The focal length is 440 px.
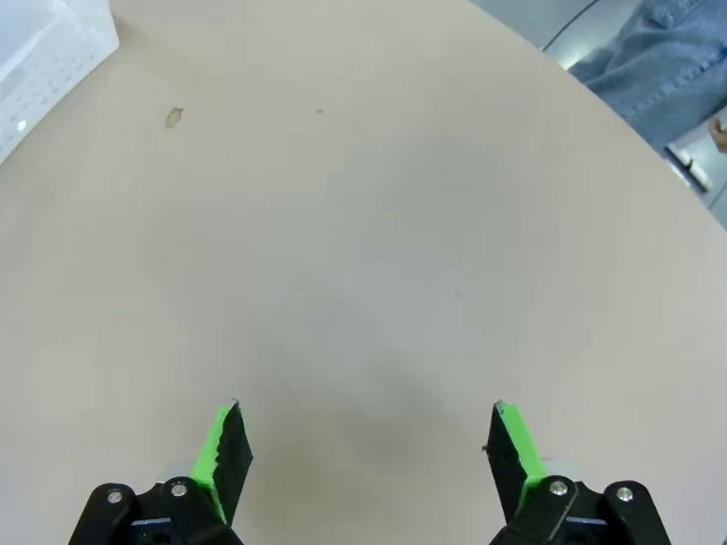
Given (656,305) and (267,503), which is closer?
(267,503)

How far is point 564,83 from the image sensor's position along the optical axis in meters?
0.31

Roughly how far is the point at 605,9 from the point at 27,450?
2.22 meters

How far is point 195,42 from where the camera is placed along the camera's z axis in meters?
0.28

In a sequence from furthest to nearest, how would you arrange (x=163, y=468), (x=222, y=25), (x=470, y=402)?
(x=222, y=25) > (x=470, y=402) > (x=163, y=468)

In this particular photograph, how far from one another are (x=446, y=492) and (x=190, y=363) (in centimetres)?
16.8

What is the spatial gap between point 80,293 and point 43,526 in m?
0.16

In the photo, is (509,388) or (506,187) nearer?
(509,388)

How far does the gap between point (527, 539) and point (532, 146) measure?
0.28 m

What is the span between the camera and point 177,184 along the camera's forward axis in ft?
0.83

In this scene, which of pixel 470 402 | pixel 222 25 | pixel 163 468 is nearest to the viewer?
pixel 163 468

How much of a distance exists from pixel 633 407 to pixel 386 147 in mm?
251

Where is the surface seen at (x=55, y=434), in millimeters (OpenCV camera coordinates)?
(-188, 97, 213)

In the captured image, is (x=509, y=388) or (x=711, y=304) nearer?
(x=509, y=388)

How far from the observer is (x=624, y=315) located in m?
0.28

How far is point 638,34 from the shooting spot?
1.767ft

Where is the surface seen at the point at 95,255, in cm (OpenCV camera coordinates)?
(-16.4, -1.1, 23.8)

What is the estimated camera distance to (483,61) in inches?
11.97

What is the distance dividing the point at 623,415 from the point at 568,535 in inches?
9.15

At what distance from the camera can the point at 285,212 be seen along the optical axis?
0.853 ft

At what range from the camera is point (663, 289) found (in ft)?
0.95

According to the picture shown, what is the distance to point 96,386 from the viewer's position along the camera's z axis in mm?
224

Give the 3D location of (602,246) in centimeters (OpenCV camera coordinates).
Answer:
(17.1, -1.9, 28.8)
